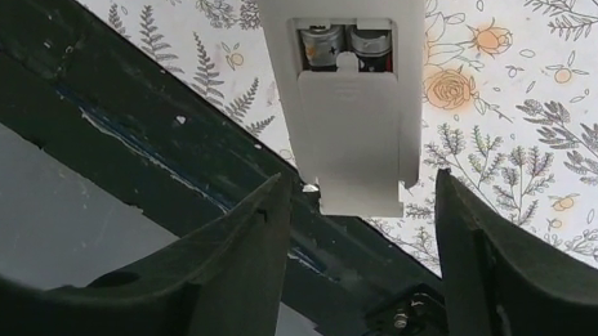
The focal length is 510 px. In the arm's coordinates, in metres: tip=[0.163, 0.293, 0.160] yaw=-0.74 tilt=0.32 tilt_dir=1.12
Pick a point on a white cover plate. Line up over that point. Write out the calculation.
White cover plate: at (351, 134)
Where the gripper would land: (363, 185)
Error right in the image ≈ -0.003 m
Error up in the image ≈ 0.022 m
Image right, in the arm's axes = (cos(yaw), sin(yaw)) = (cos(-0.74), sin(-0.74)) = (0.738, -0.674)
Image up, in the arm's axes = (-sin(yaw), cos(yaw)) = (0.674, 0.738)
Move = error right · image right + error up · image up = -0.003 · (0.738, -0.674) + 0.022 · (0.674, 0.738) = (0.013, 0.018) m
New position = tip + move = (0.163, 0.293) + (0.013, 0.018) = (0.176, 0.311) m
Length of the move = √(0.013² + 0.018²) = 0.022 m
Lined up before the move (within 0.02 m)? 0.022 ≥ 0.02, so no
